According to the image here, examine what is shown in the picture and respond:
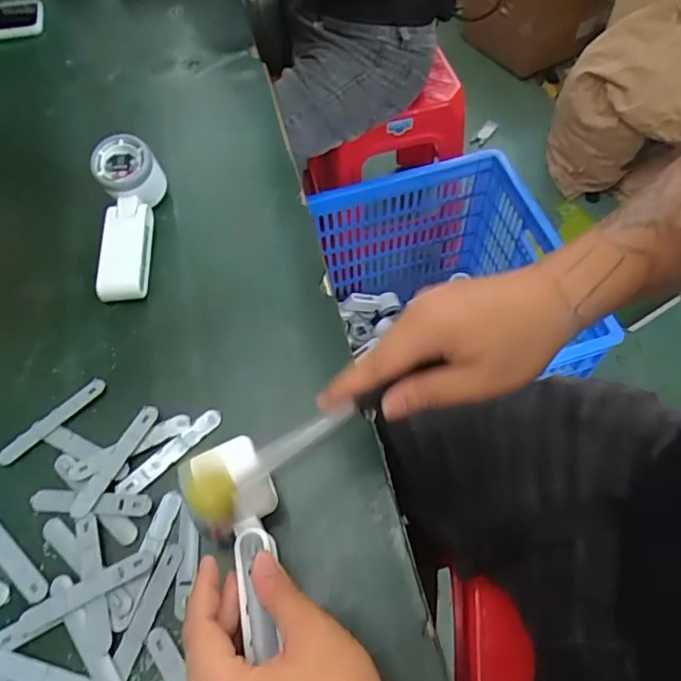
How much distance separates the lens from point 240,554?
33.7cm

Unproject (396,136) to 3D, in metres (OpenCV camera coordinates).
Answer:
(0.113, -0.409, 1.063)

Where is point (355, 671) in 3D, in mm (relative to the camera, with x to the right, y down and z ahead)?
(8, 180, 283)

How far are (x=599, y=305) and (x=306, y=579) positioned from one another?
0.878 ft

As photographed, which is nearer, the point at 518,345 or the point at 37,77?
the point at 518,345

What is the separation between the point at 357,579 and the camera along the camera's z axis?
0.371 metres

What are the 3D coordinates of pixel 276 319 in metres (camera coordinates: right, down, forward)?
(-0.061, -0.020, 0.503)

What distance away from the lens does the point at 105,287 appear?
483 mm

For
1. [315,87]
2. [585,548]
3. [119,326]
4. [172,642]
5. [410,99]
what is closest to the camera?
[172,642]

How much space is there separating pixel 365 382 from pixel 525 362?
0.099 m

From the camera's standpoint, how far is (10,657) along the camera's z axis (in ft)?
1.144

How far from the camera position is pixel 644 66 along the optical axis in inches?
51.61

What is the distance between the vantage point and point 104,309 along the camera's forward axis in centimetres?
49.0

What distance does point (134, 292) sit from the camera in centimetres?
48.5

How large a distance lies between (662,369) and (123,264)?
4.210 ft

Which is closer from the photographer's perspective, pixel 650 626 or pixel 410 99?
pixel 650 626

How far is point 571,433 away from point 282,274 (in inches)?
12.27

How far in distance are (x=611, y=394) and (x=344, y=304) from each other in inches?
31.36

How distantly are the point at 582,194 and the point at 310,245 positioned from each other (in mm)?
1267

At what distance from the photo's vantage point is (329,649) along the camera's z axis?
288mm

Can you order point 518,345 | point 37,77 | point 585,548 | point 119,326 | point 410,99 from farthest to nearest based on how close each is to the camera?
1. point 410,99
2. point 37,77
3. point 119,326
4. point 585,548
5. point 518,345

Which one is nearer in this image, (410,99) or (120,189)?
(120,189)

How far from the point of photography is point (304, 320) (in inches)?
19.43
